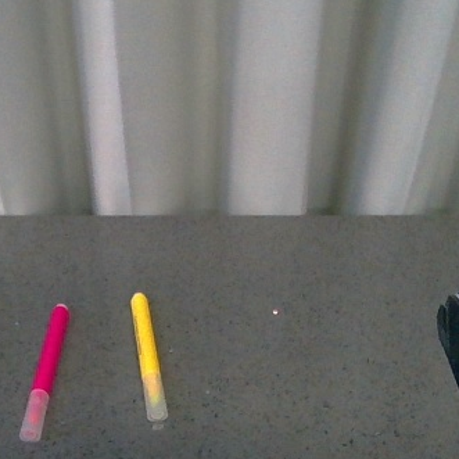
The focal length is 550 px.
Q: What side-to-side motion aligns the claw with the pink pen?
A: Left by 10.1 cm.
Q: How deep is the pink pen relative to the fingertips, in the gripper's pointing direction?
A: Roughly 21.3 cm.
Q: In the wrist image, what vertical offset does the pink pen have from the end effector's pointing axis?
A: Down by 28.4 cm.
